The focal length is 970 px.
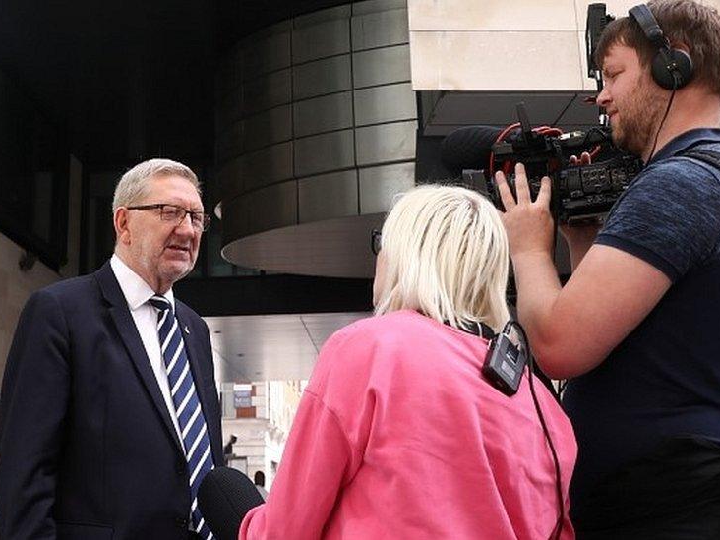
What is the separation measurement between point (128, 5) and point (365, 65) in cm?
298

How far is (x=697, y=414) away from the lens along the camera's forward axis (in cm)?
178

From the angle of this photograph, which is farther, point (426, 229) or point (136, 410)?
point (136, 410)

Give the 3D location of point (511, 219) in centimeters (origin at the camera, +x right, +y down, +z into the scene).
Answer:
(32, -10, 204)

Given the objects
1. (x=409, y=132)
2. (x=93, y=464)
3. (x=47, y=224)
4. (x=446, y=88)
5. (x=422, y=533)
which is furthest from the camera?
(x=47, y=224)

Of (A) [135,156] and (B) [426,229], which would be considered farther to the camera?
(A) [135,156]

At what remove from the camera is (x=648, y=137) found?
207cm

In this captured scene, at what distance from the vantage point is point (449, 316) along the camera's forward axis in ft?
5.57

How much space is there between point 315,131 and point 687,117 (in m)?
10.0

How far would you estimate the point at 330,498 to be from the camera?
1.58 metres

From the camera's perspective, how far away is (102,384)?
2.75 meters

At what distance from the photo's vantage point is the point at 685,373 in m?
1.80

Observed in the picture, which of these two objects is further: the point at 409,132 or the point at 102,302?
the point at 409,132

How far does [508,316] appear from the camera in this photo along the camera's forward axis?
1785mm

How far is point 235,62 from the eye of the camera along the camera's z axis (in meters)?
12.7

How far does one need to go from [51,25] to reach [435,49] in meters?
5.36

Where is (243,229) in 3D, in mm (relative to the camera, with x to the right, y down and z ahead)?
(-1532, -530, 12710)

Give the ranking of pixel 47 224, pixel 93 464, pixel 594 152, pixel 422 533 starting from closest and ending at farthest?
pixel 422 533 < pixel 594 152 < pixel 93 464 < pixel 47 224

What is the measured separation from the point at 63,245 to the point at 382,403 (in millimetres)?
15882

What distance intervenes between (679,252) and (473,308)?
39 cm

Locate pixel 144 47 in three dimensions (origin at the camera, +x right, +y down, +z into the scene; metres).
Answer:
(-2.88, -2.97, 12.87)

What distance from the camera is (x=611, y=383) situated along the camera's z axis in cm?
187

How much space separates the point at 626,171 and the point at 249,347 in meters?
17.6
